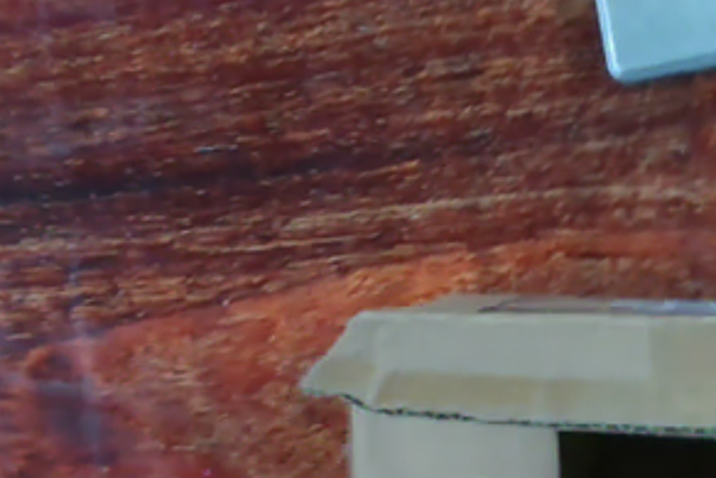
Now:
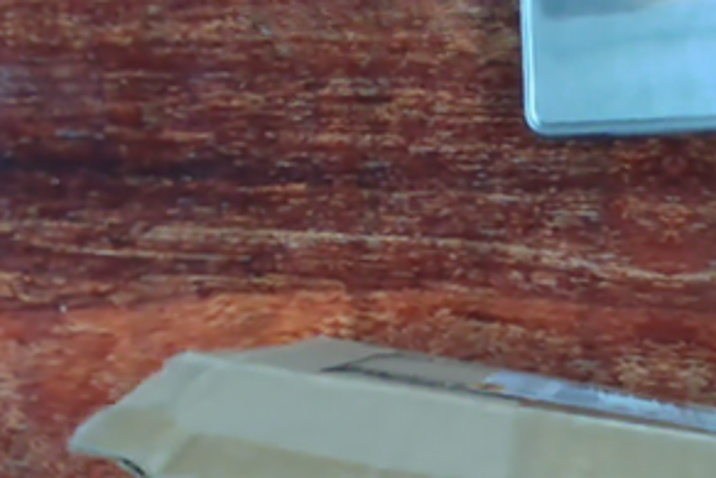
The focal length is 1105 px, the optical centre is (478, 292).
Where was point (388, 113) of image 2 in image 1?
[482, 85]
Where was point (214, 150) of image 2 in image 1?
[334, 143]
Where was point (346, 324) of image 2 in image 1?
[472, 280]
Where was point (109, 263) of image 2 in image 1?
[258, 257]
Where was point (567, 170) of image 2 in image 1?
[653, 109]
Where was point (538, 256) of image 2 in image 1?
[636, 192]
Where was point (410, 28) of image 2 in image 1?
[491, 3]
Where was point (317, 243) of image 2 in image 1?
[436, 212]
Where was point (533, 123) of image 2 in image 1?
[615, 72]
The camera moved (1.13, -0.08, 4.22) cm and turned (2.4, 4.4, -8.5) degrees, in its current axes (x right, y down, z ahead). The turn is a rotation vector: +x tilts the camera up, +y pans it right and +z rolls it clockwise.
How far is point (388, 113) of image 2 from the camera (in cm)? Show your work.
In image 1: (482, 85)
Lens distortion: small
Without the rotation = (482, 85) rotated by (-2.4, -4.4, 8.5) degrees = (425, 129)
Parallax in x = 425 - 388 = 37 px
Pixels from centre = 425 - 478 = -53 px
Depth = (focal length · move right - pixels from centre · move ahead) / parallax = (1105 · 1.13 - (-53) · 4.22) / 37 = (1248.65 - (-223.66)) / 37 = 1472.31 / 37 = 39.8 cm
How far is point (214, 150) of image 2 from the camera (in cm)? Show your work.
In image 1: (334, 143)
Lens distortion: small
Without the rotation = (334, 143) rotated by (-2.4, -4.4, 8.5) degrees = (268, 162)
Parallax in x = 268 - 214 = 54 px
Pixels from centre = 268 - 478 = -210 px
Depth = (focal length · move right - pixels from centre · move ahead) / parallax = (1105 · 1.13 - (-210) · 4.22) / 54 = (1248.65 - (-886.2)) / 54 = 2134.85 / 54 = 39.5 cm
